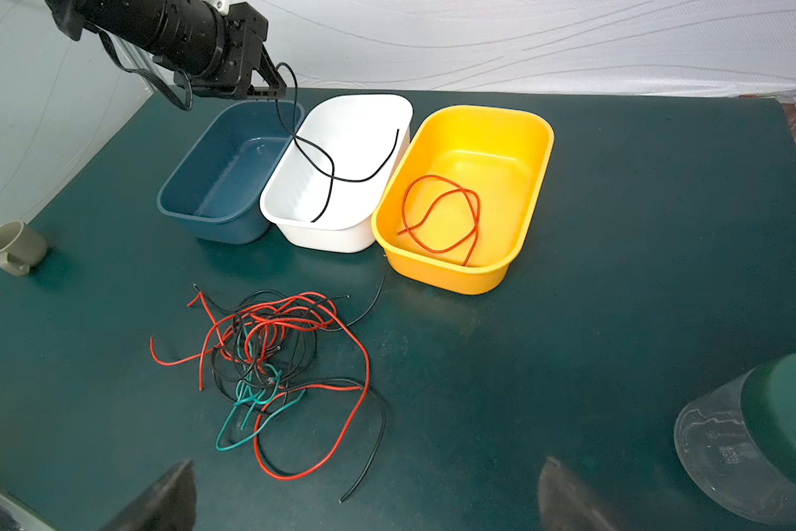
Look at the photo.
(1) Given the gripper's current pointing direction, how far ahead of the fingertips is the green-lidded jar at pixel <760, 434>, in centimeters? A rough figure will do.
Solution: 8 centimeters along the approach axis.
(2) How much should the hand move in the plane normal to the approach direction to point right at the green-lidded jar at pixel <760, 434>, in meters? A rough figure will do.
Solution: Move 0.23 meters right and 0.08 meters down.
